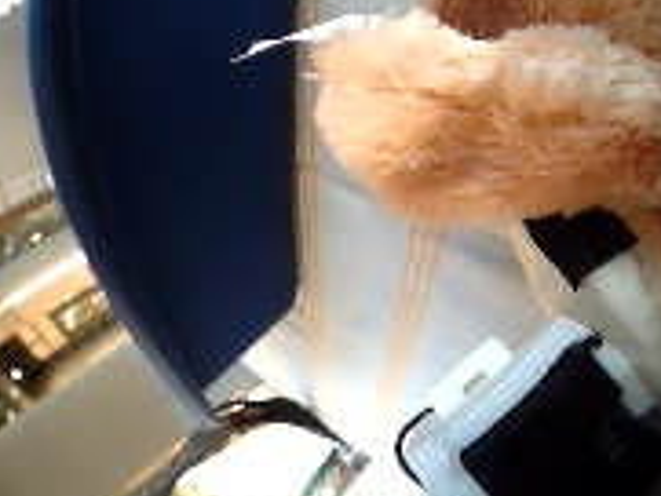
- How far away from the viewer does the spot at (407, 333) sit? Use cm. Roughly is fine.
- About 14 centimetres.
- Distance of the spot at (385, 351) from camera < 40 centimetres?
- Yes.
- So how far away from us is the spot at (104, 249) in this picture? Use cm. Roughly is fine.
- About 6 centimetres.
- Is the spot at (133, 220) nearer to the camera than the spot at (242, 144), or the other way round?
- The spot at (133, 220).
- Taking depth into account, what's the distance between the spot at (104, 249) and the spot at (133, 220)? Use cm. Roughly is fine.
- About 2 centimetres.
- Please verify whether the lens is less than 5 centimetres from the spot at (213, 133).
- No.
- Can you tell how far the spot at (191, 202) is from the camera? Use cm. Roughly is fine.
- About 9 centimetres.
